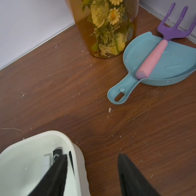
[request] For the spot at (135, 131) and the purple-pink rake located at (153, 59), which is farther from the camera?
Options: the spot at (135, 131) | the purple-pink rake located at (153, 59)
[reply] the purple-pink rake located at (153, 59)
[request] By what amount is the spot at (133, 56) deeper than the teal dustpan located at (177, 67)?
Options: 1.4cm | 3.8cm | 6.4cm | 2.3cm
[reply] 3.8cm
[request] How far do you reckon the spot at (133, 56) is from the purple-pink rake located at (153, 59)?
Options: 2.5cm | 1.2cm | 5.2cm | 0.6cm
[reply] 5.2cm
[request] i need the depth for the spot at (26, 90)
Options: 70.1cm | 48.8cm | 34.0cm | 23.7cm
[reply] 34.0cm
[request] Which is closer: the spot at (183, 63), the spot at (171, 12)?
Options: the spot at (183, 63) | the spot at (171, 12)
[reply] the spot at (183, 63)
